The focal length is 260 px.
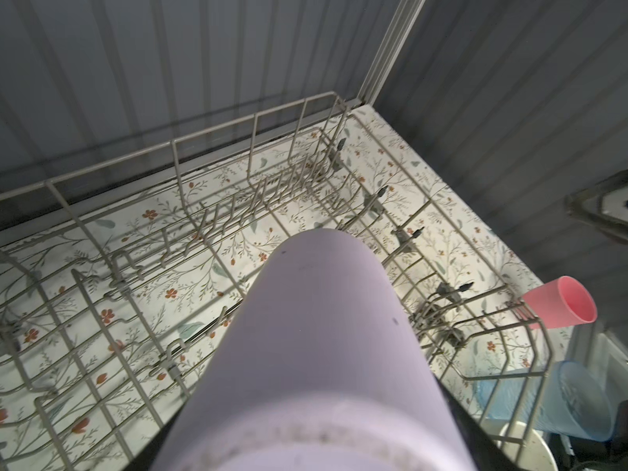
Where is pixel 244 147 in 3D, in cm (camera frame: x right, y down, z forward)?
(-14.2, -16.9, 54.6)

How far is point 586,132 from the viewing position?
1.572 ft

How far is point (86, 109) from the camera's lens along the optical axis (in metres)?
0.33

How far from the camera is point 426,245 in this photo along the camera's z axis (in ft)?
1.82

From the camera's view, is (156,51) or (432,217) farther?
(432,217)

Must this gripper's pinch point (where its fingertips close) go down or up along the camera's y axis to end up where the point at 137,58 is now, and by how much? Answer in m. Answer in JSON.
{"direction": "up", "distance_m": 0.253}

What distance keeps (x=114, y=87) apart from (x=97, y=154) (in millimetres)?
99

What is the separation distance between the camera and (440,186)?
0.66m

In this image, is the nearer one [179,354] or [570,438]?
[179,354]

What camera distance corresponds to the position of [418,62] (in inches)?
25.13

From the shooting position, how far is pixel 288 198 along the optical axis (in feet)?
1.67

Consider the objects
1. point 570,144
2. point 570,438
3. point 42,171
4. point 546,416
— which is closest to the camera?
point 546,416

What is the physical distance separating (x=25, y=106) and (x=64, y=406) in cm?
30.6

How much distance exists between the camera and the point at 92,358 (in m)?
0.32

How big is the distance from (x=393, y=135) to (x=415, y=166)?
4.00 inches

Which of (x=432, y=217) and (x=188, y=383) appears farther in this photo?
(x=432, y=217)

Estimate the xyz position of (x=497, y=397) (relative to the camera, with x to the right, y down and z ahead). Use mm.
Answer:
(269, 221, 380)

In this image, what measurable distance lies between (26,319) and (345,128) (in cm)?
62.9

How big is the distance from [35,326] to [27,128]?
21.3 centimetres

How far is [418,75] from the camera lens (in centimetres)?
65.2

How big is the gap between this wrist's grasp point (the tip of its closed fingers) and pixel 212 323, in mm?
316

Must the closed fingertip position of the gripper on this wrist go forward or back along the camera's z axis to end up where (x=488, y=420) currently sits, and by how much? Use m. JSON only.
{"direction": "back", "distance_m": 0.022}

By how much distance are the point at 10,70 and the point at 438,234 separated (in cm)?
67.2

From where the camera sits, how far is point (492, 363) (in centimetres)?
47.1

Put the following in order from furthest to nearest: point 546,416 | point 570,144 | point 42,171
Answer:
point 570,144
point 42,171
point 546,416

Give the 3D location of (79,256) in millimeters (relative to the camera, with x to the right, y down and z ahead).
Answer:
(-315, 27, 361)

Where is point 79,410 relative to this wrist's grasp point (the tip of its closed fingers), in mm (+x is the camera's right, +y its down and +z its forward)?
(-257, 128, 200)
